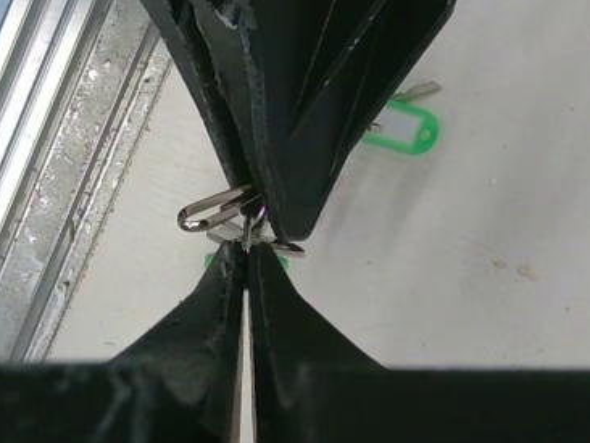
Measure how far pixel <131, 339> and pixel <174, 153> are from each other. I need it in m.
~0.098 m
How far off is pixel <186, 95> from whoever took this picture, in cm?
~30.8 cm
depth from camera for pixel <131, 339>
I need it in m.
~0.322 m
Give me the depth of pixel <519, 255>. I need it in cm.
~31.8 cm
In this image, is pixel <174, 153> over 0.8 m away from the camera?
no
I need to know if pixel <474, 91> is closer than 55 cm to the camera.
yes
